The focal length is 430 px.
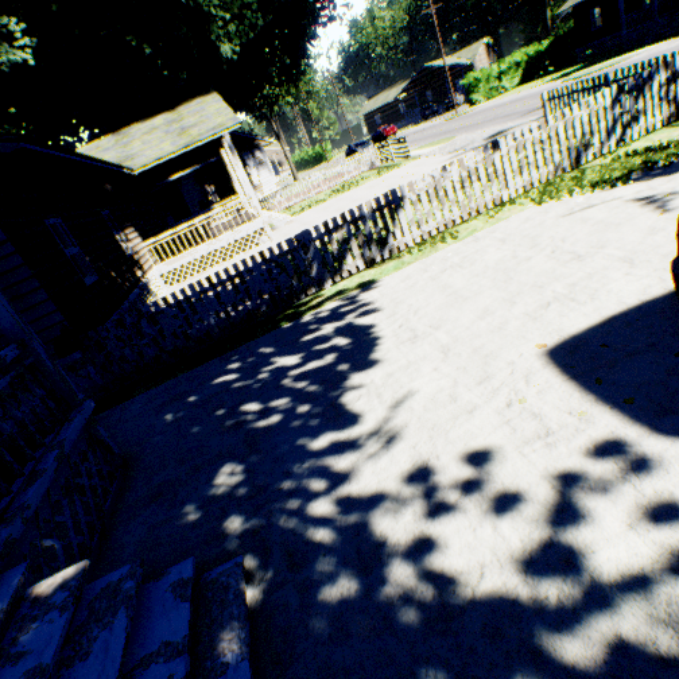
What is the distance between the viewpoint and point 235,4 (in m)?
19.0

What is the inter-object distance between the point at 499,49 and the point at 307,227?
7983 cm

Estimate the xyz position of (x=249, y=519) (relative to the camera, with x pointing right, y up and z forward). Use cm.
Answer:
(-82, -164, 383)

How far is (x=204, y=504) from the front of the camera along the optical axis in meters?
4.26

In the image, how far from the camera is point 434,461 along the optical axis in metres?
3.65

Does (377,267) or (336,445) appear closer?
(336,445)

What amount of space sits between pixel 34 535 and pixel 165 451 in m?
2.03

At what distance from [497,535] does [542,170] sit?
29.6ft

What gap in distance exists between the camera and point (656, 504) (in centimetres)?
267

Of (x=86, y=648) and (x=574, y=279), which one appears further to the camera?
(x=574, y=279)

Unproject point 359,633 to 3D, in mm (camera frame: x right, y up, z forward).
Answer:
(116, -1806, 2592)

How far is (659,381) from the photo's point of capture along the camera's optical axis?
11.6ft

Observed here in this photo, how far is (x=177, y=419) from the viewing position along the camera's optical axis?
6.29 metres

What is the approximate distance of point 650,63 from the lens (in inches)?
434

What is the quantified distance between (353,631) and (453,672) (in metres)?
0.63

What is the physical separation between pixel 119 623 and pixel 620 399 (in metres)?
3.94

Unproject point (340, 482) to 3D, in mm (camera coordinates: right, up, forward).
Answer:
(-1, -1291, 3828)

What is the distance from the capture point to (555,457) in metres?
3.24

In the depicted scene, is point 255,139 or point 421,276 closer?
point 421,276

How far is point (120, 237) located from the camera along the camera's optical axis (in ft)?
48.9

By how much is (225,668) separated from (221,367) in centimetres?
542

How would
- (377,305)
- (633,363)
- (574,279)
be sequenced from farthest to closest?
(377,305)
(574,279)
(633,363)

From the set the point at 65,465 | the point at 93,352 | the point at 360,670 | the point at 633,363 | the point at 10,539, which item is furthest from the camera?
the point at 93,352
